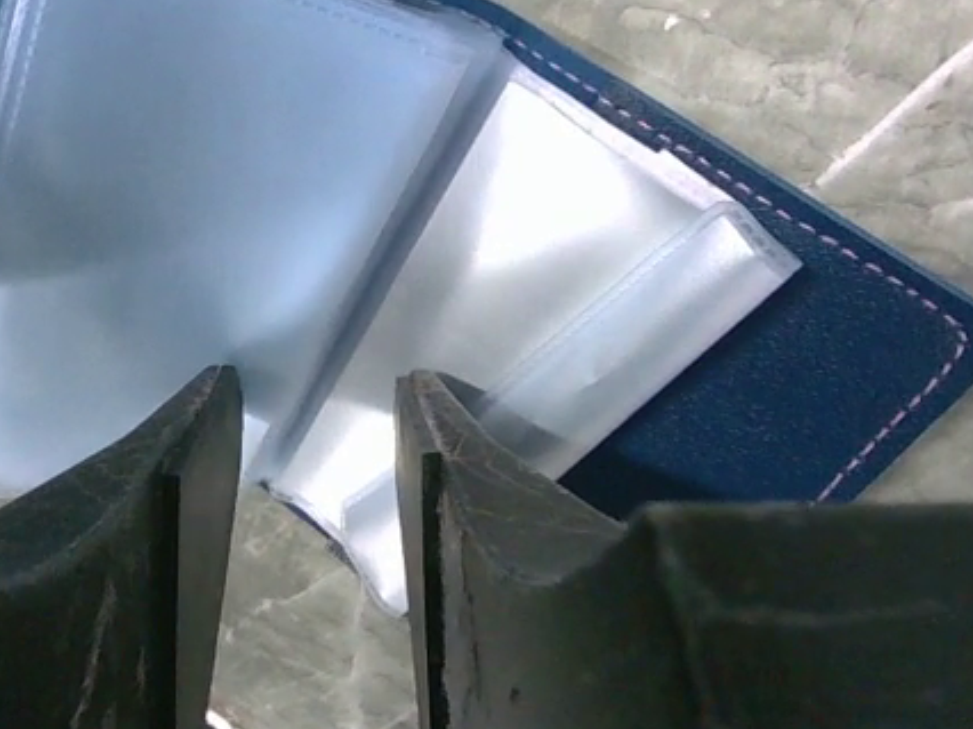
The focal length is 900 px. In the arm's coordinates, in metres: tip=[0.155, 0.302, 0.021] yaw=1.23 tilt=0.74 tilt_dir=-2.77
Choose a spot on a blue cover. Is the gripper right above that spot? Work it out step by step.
Blue cover: at (830, 380)
Going straight down, the gripper lands at: (334, 378)
Error right in the image ≈ 0.072 m
Error up in the image ≈ 0.014 m
Image right, in the arm's axes = (cos(yaw), sin(yaw)) = (cos(1.23), sin(1.23)) = (0.334, 0.942)
Image up, in the arm's axes = (-sin(yaw), cos(yaw)) = (-0.942, 0.334)
Move = error right · image right + error up · image up = 0.072 · (0.334, 0.942) + 0.014 · (-0.942, 0.334) = (0.011, 0.072) m
Goal = tip + move = (0.155, 0.302) + (0.011, 0.072) = (0.166, 0.374) m
Length of the move = √(0.011² + 0.072²) = 0.073 m
Lined up (within 0.02 m)? 0.073 ≥ 0.02, so no
